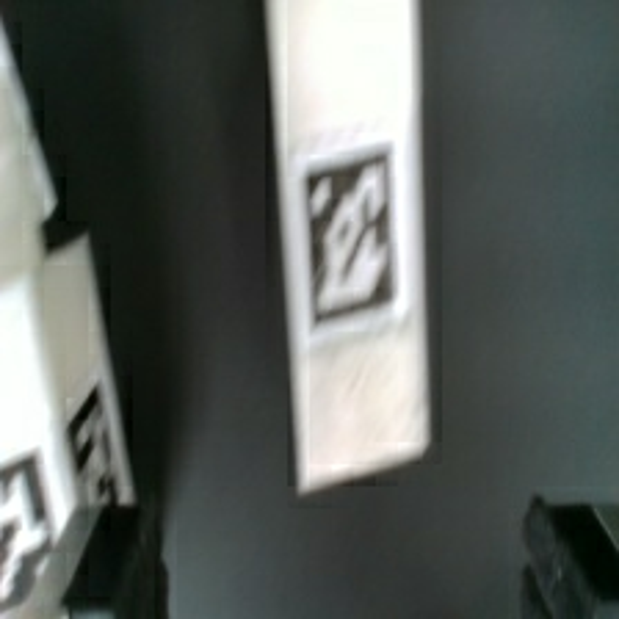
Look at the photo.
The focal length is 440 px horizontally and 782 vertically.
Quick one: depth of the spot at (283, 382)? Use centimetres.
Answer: I'd say 13.3 centimeters.
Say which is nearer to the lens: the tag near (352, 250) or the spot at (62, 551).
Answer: Going with the spot at (62, 551).
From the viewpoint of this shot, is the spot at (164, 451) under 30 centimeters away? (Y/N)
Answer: Y
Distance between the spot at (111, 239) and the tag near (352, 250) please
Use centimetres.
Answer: About 7.1 centimeters.
